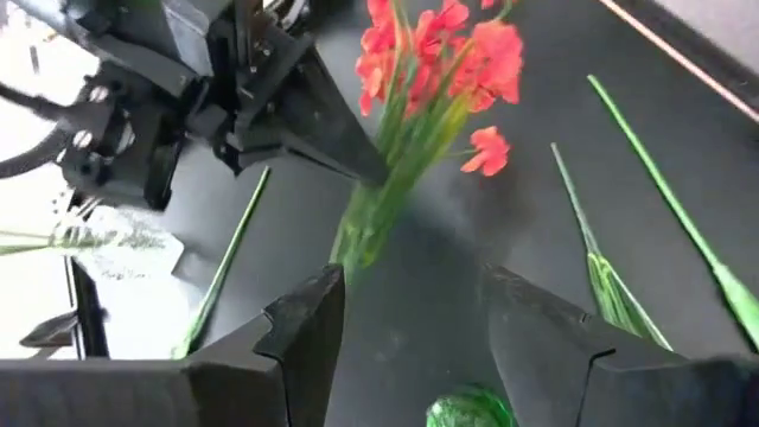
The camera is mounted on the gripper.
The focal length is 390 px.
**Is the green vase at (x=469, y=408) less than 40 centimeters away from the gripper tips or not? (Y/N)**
Y.

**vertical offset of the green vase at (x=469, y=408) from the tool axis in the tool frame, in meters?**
Down: 0.166 meters.

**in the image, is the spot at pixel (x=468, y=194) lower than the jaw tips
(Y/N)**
N.

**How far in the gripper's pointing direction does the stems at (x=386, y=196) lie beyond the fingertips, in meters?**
0.114 meters.

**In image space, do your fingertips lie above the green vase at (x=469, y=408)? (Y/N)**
Y.

